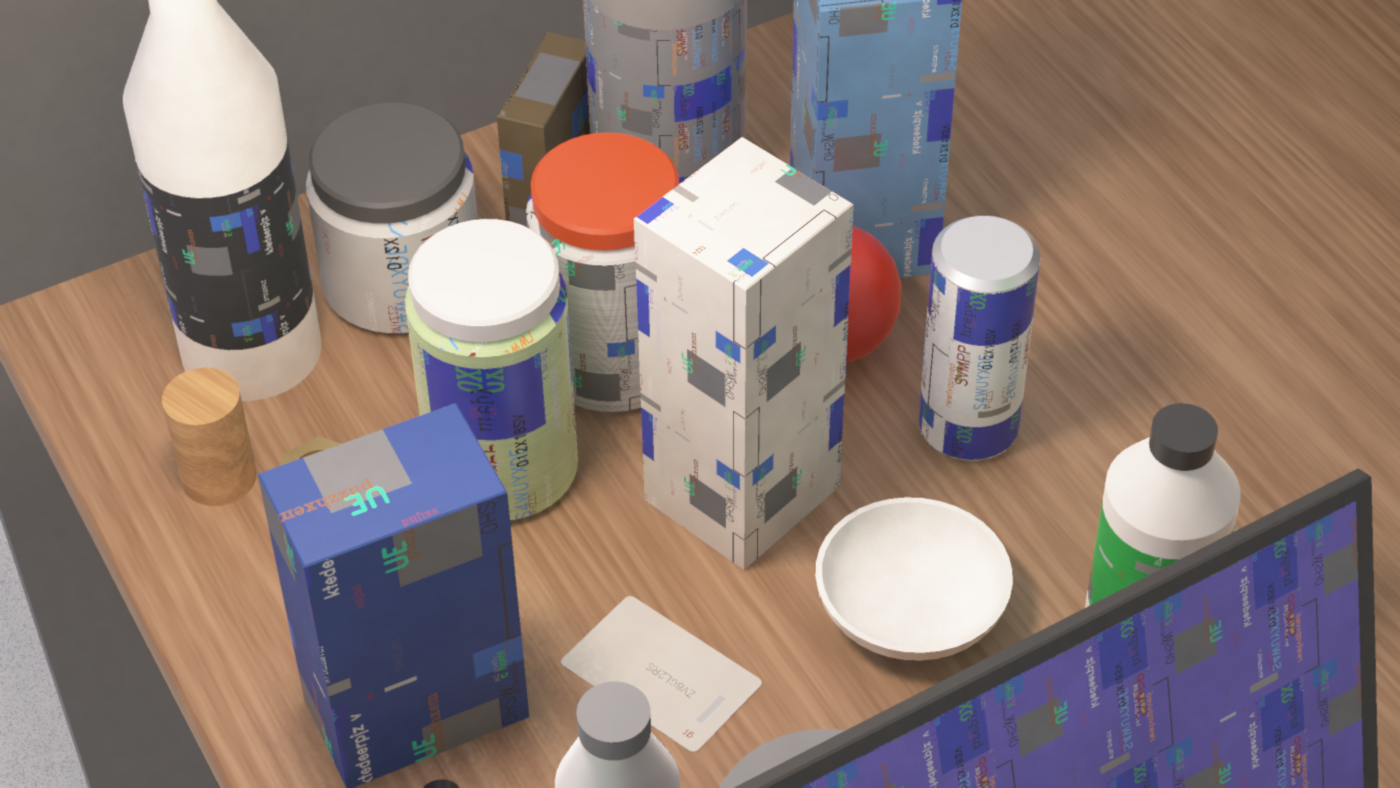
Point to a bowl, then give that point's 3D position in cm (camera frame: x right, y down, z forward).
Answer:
(913, 578), at (10.7, 9.3, 130.9)

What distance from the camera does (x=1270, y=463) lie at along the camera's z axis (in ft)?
4.473

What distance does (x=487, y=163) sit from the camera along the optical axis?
152.2 cm

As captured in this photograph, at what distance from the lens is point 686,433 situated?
1.279 m

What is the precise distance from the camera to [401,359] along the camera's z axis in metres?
1.418

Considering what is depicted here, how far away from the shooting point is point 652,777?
1074mm

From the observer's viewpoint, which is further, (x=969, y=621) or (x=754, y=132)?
(x=754, y=132)

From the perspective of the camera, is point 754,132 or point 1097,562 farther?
point 754,132

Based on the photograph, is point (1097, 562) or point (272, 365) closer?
point (1097, 562)

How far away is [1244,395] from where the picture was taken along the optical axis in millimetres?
1395

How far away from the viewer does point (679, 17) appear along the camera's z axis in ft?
4.453

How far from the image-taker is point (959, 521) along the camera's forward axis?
51.59 inches

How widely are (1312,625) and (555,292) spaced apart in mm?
391

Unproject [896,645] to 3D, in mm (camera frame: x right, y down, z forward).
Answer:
(94, 121, 1253)

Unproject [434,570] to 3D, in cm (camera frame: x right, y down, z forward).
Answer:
(-11.7, 7.8, 114.7)

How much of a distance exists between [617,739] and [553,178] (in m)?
0.366

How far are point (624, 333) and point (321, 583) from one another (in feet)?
0.910

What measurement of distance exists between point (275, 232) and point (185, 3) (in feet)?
0.473
